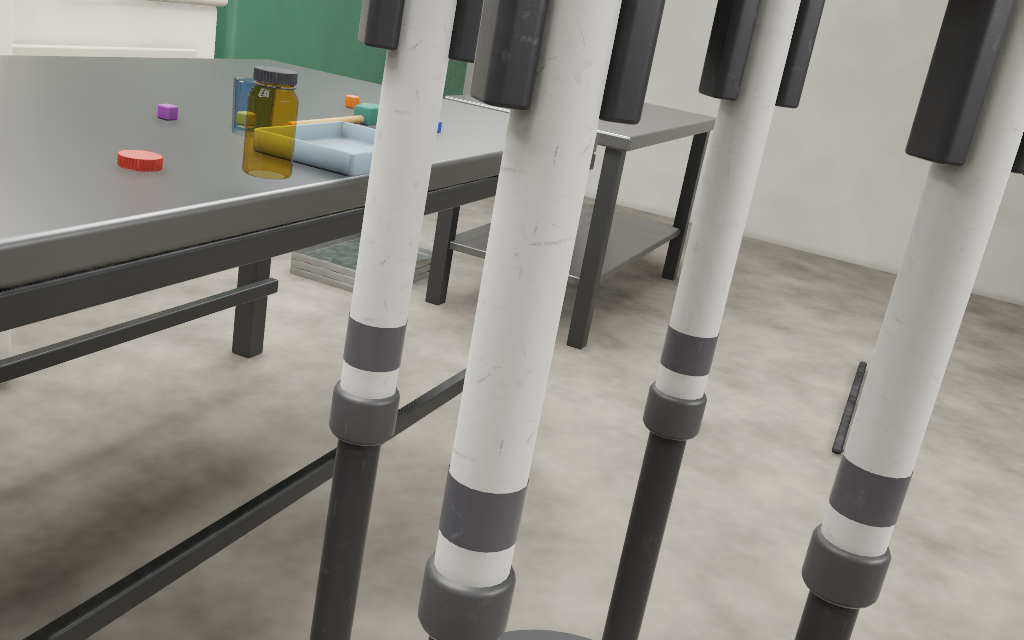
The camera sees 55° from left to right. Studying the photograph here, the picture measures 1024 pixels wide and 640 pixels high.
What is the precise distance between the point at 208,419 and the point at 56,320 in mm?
777

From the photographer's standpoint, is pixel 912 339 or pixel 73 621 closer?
pixel 912 339

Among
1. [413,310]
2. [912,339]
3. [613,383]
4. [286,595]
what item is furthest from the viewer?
[413,310]

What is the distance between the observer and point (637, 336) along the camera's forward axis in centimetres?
371.5

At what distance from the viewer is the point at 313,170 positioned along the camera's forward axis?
4.624 feet

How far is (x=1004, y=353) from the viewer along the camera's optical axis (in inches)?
172.13

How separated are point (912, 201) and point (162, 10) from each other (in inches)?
163.34

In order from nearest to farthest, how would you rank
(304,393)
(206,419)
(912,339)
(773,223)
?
(912,339)
(206,419)
(304,393)
(773,223)

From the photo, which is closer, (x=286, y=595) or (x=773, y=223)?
(x=286, y=595)

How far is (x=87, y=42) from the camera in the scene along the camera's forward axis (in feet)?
9.198

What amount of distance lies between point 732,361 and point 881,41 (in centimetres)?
270.0

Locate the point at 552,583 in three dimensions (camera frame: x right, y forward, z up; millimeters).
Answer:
(85, 2049, -555)

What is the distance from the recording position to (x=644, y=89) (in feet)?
1.699

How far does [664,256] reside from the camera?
198.41 inches

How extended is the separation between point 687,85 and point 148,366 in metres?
4.033

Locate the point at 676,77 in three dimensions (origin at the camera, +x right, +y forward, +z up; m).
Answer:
(0.987, 5.844, 1.456)

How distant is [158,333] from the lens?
2958 mm

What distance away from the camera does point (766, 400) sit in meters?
3.296

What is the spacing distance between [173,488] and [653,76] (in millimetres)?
4476

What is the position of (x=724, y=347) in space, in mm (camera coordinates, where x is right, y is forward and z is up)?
(822, 3768, -106)

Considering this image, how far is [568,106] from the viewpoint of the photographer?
0.499 m

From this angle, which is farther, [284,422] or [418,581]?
[284,422]

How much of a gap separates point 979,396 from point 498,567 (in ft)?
11.871
